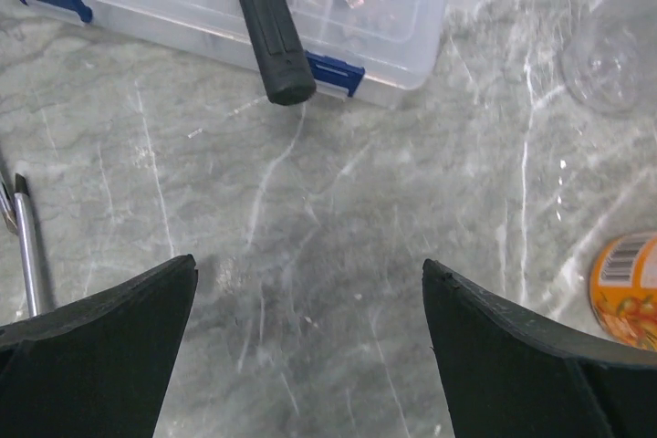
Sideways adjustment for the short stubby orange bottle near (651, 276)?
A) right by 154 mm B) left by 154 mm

A) right by 154 mm

